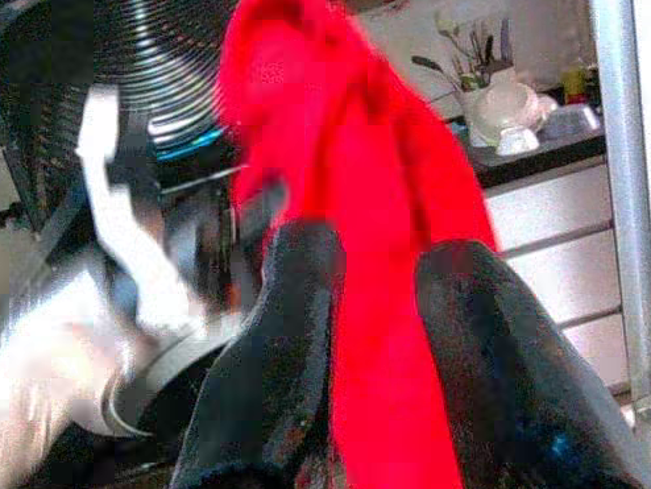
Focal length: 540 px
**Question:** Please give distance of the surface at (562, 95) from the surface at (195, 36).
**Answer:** Looks like 76.4 cm.

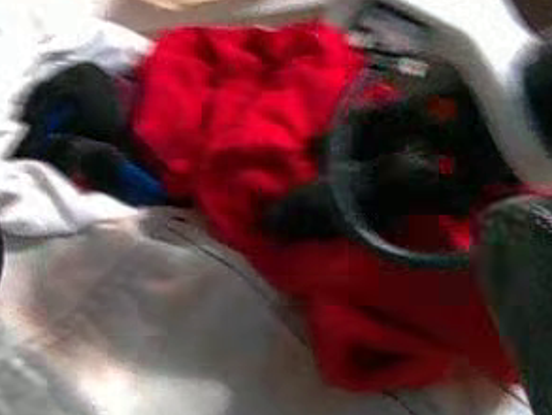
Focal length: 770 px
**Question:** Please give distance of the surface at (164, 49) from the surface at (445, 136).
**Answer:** Looks like 18.9 cm.

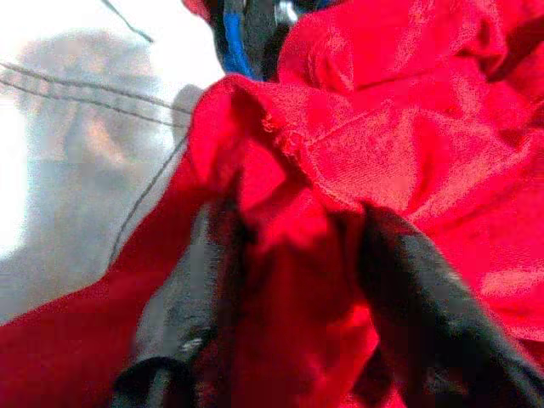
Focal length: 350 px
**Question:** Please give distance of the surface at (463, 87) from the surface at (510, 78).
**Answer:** Looks like 2.4 cm.

